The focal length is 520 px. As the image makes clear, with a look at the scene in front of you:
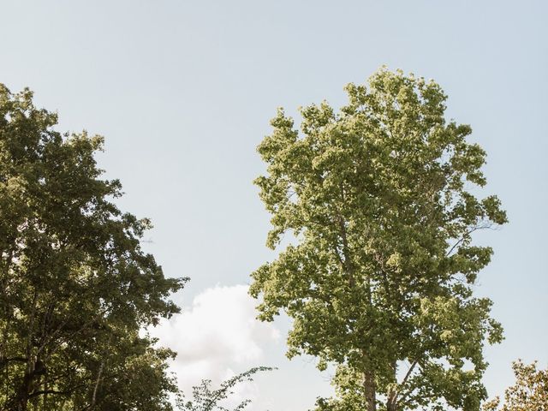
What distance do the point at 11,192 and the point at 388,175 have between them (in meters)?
14.4

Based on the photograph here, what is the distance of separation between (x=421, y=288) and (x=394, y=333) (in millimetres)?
2005

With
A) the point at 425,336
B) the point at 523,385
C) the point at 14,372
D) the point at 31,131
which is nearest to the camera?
the point at 425,336

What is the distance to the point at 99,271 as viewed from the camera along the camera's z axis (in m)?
20.4

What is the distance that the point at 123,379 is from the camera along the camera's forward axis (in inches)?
909

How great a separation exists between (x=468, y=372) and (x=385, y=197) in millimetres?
7002

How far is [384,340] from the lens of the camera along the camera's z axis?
18297mm

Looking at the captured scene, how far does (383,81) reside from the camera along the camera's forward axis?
2303cm

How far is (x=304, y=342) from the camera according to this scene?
18.9m

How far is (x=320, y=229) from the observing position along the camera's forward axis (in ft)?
68.5

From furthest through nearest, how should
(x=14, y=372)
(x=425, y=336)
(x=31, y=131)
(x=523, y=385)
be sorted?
(x=523, y=385), (x=14, y=372), (x=31, y=131), (x=425, y=336)

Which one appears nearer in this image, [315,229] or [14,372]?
[315,229]

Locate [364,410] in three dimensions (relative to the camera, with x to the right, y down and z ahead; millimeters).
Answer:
(3438, 7805, 19797)

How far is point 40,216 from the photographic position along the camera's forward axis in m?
20.3

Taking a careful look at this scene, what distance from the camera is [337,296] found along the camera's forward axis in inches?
758

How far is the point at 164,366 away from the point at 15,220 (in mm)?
11536

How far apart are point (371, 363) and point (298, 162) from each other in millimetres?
7982

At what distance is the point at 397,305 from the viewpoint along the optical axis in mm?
19703

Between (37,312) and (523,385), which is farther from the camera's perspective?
(523,385)

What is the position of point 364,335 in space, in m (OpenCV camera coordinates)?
(3.15, 4.52, 18.14)

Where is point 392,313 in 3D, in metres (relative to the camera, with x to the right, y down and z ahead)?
(4.35, 3.98, 19.09)

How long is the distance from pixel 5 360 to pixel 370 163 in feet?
53.5
